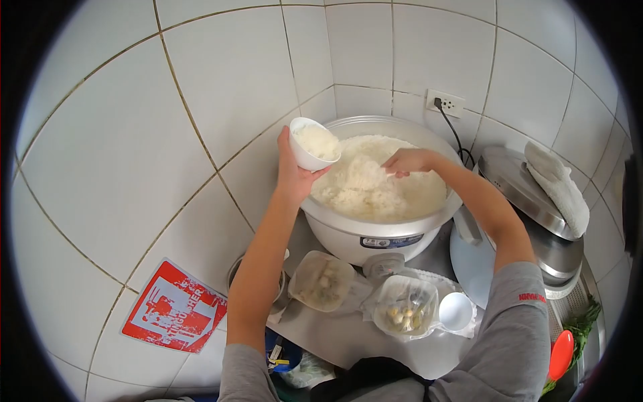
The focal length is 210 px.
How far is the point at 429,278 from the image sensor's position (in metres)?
0.521

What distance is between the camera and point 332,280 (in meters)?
0.510

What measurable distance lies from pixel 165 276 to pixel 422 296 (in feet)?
1.949

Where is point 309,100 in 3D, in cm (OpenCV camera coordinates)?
(-4.6, -31.9, 56.1)

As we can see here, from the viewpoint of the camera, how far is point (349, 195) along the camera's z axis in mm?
460

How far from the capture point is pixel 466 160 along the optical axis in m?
0.594

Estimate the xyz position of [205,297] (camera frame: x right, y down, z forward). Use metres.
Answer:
(-0.307, 0.235, 0.424)

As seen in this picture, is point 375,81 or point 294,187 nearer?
point 294,187

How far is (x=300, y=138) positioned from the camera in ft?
1.137

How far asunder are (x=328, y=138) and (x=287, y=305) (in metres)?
0.449

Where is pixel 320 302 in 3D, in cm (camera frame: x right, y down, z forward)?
(-1.3, 24.0, 47.2)

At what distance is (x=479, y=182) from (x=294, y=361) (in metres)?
0.732

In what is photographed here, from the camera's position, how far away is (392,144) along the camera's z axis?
0.606m

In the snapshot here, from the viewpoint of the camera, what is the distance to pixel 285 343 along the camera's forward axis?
1.804 ft

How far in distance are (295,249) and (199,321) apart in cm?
42.8

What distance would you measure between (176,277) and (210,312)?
0.572 feet

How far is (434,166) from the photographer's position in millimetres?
351

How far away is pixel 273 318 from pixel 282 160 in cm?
43.2

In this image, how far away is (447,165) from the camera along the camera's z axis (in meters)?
0.323
